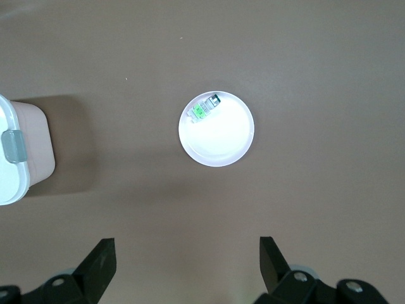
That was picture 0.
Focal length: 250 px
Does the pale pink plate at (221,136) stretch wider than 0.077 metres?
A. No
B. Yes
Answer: B. Yes
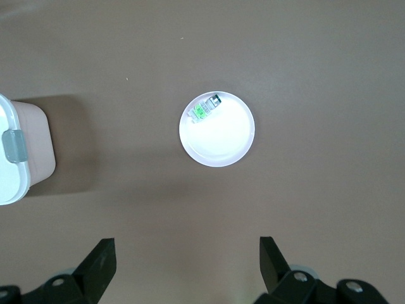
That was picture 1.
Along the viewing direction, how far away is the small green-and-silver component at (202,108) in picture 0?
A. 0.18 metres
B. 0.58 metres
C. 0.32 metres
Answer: B. 0.58 metres
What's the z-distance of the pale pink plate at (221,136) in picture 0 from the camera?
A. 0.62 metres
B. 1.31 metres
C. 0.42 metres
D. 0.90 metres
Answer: A. 0.62 metres
